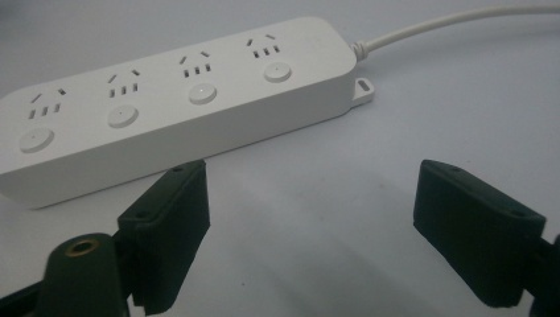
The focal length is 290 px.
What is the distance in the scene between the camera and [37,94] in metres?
0.17

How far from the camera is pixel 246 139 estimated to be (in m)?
0.17

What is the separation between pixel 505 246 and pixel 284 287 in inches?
3.32

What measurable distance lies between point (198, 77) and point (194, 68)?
1.0 centimetres

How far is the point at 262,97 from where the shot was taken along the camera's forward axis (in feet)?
0.49

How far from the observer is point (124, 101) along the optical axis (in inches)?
6.12

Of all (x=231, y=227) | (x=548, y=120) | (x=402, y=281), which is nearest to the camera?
(x=402, y=281)

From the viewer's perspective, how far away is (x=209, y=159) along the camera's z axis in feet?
0.55

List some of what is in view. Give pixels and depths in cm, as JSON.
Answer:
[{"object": "power strip", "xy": [178, 93], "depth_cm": 15.6}]

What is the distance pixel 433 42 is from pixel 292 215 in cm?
17.9

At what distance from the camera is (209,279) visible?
12.7 cm

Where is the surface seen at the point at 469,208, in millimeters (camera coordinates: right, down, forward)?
(47, 12, 71)

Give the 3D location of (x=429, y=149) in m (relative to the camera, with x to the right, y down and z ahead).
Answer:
(0.084, -0.005, 0.160)

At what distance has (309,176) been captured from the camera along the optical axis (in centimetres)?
15.5

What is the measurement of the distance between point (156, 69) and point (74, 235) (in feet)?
0.33

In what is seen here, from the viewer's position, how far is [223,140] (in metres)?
0.16

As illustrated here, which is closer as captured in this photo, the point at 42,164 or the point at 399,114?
the point at 42,164

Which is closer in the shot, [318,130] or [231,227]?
[231,227]
